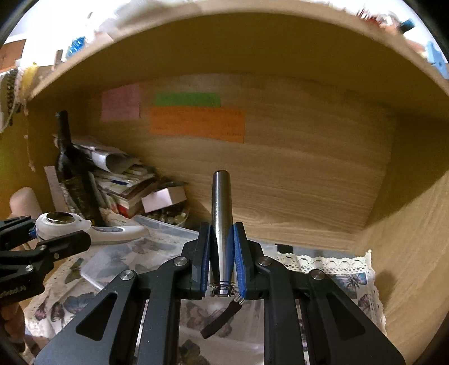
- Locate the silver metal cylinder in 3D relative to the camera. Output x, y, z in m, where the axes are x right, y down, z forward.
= [0.001, 0.057, 0.091]
